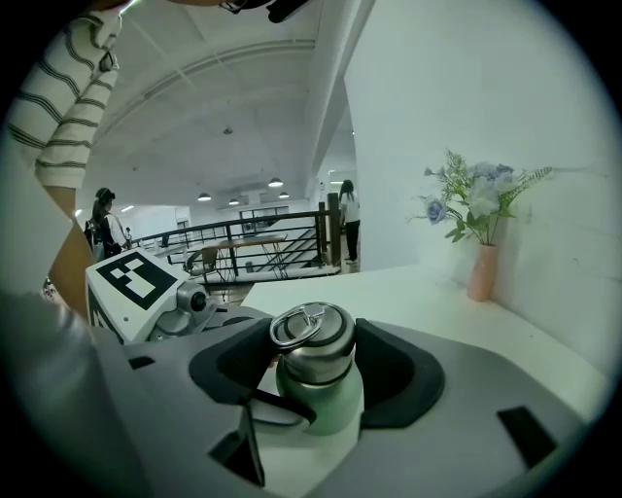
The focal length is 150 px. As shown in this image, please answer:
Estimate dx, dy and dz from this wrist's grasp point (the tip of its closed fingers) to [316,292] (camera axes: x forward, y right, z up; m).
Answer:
(0.280, 0.018, -0.063)

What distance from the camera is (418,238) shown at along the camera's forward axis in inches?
18.75

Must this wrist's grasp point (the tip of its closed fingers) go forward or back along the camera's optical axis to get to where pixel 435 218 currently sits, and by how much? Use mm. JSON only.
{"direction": "forward", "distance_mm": 99}

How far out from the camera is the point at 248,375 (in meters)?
0.060

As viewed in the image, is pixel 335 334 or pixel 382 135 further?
pixel 382 135

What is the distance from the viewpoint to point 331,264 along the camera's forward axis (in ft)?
7.928

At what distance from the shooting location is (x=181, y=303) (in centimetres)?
8.8

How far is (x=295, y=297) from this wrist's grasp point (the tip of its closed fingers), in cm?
27.2

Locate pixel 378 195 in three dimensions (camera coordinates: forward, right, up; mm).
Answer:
(735, 362, 292)

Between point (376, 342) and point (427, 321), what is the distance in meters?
0.268

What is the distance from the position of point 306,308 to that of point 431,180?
0.544 metres

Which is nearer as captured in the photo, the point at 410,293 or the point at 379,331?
the point at 379,331

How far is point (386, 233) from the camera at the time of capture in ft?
2.304

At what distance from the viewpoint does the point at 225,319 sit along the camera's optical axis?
12.1 centimetres

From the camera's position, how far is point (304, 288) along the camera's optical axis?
0.411 m

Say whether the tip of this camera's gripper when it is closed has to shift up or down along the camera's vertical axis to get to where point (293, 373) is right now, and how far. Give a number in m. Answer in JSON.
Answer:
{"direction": "down", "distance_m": 0.031}

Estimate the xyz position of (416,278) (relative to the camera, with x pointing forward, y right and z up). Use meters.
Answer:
(0.387, 0.317, -0.089)

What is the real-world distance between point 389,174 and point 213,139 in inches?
140.99

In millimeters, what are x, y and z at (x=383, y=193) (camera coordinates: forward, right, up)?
(681, 365, 289)

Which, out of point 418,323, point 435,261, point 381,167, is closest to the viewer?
point 418,323

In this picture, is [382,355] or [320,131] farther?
[320,131]

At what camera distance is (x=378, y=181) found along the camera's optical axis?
70.6 centimetres

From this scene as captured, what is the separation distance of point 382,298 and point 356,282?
103 mm

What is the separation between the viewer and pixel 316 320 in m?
0.084

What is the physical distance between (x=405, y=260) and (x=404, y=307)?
13.72 inches

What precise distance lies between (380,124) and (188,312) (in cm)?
93.0

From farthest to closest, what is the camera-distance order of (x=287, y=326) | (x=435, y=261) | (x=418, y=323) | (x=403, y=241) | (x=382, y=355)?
(x=403, y=241)
(x=435, y=261)
(x=418, y=323)
(x=287, y=326)
(x=382, y=355)
